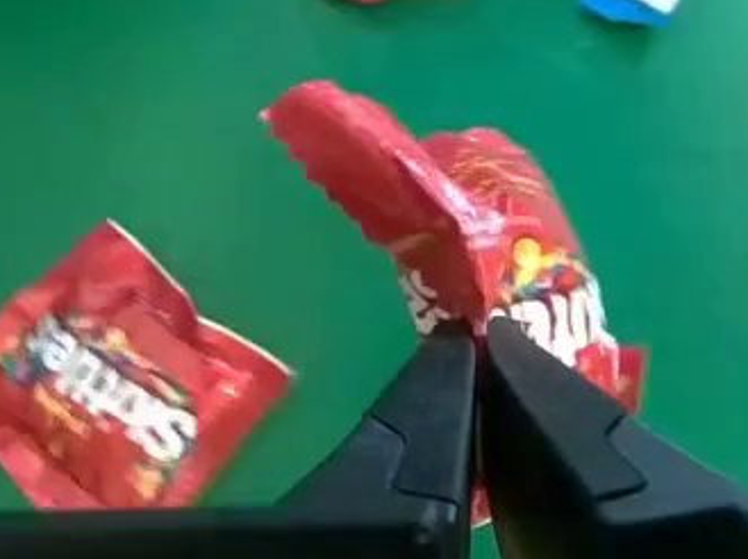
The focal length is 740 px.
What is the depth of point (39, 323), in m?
0.218
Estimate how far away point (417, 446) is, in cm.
6.6
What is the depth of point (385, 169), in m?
0.107
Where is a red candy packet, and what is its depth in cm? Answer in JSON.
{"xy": [103, 387], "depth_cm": 21.1}
